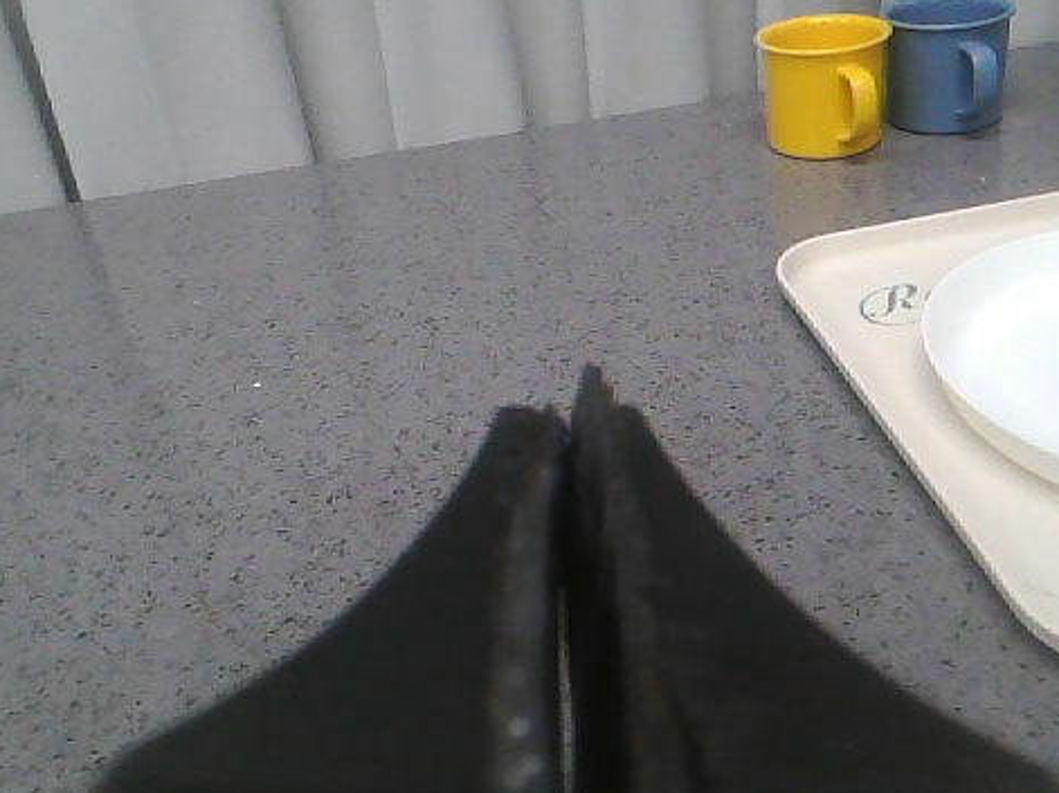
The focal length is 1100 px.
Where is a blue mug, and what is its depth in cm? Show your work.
Position in the image: (947, 43)
Edges: (889, 65), (1003, 60)
Size in the image = √((1003 - 889)² + (65 - 60)²) = 114 px
True size ≈ 6.3 cm
Distance = focal length × true size / size in the image = 1100 × 6.3 / 114 = 60.8 cm
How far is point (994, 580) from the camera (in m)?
0.320
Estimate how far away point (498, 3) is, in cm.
72.6
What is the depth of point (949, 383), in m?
0.387
